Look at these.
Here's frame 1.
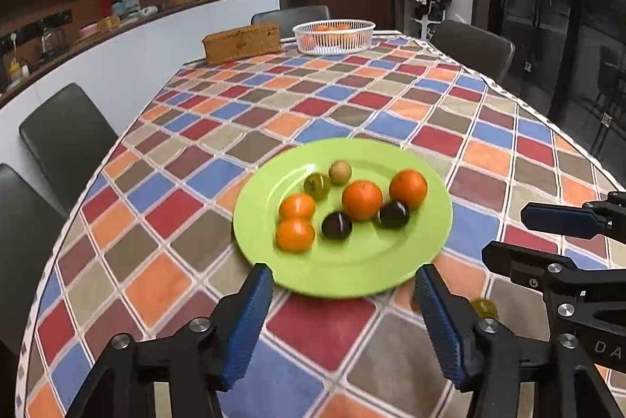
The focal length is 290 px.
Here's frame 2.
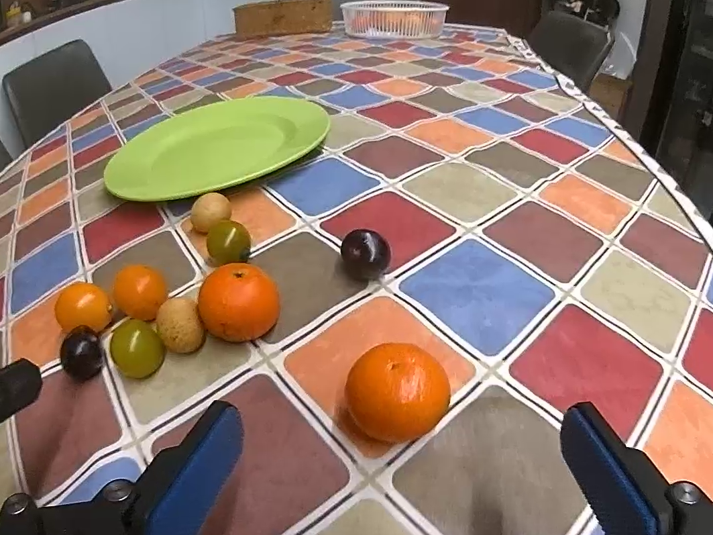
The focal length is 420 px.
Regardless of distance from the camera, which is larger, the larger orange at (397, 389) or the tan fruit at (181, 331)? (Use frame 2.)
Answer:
The larger orange.
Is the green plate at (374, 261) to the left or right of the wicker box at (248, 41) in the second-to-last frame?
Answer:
Right.
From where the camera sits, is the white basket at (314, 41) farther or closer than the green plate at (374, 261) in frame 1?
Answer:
Farther.
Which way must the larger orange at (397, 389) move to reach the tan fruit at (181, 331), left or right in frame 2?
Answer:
Left.
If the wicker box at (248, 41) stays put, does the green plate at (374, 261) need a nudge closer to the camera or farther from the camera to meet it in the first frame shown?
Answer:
Farther.
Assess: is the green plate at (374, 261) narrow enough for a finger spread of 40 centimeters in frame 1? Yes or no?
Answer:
Yes.
